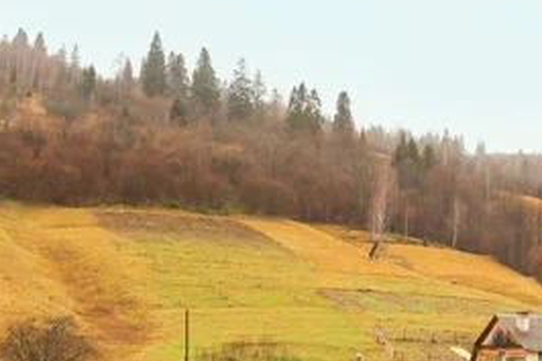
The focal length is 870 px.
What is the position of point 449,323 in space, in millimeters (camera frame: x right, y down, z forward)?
(14794, 11844, 71326)

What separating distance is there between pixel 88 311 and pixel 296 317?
16769 millimetres

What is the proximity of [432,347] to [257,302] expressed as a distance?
16489mm

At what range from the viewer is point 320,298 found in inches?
2997

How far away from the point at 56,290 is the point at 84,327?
9.75 m

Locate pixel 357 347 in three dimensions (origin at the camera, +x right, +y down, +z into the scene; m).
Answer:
(6.13, 11.84, 60.94)

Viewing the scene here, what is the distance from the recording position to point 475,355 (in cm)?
5610

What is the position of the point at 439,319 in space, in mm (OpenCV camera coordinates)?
(14191, 11706, 72612)

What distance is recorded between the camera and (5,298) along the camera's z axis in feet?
214

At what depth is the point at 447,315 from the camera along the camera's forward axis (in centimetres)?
7465

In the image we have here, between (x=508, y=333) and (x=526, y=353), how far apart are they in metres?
2.05

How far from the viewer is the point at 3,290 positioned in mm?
67438

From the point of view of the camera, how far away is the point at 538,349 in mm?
53172

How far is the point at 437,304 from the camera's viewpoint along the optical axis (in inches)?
3093

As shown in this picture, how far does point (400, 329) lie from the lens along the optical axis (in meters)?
67.2

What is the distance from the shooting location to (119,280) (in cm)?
7851
